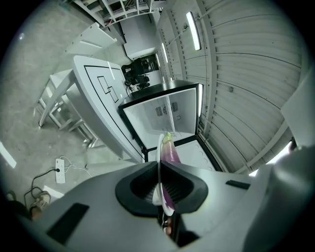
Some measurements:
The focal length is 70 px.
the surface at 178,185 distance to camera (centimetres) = 7
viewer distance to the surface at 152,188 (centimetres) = 9
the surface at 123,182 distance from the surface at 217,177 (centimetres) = 9
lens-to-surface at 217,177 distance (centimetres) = 5
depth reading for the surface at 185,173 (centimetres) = 7
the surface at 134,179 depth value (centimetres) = 6
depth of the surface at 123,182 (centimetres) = 5
